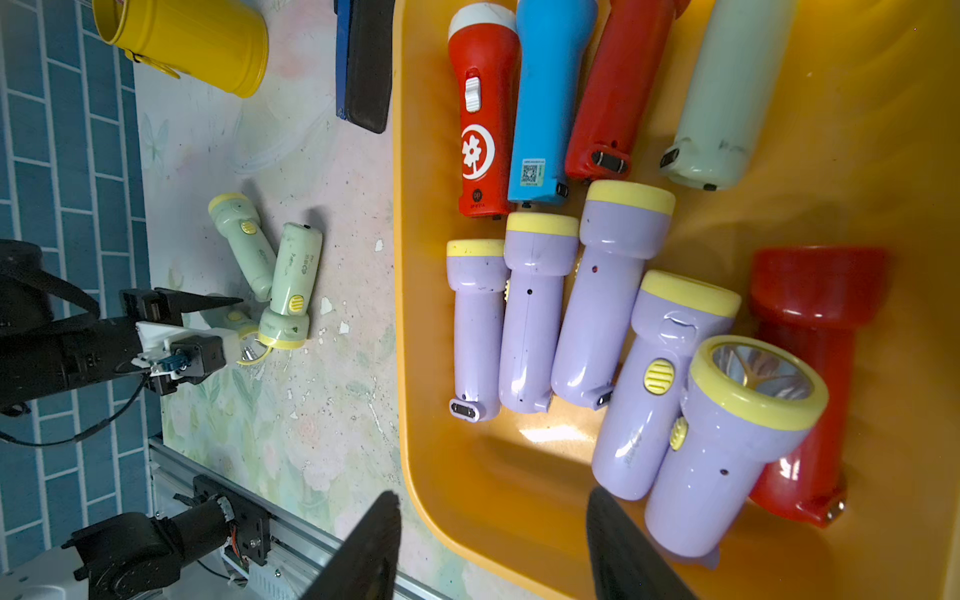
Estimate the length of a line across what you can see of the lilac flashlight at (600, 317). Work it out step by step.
Real span: about 11.9 cm
Edge pixels: (579, 405), (634, 183)
Span in pixels = sqrt((634 - 579)^2 + (405 - 183)^2) = 229 px
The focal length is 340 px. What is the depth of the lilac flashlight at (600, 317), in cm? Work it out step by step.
Distance = focal length * real span / span in pixels = 340 * 11.9 / 229 = 17.7 cm
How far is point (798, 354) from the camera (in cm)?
15.3
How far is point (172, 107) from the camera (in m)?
0.522
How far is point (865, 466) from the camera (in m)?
0.155
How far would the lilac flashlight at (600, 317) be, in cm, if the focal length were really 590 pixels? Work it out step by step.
Distance = focal length * real span / span in pixels = 590 * 11.9 / 229 = 30.7 cm
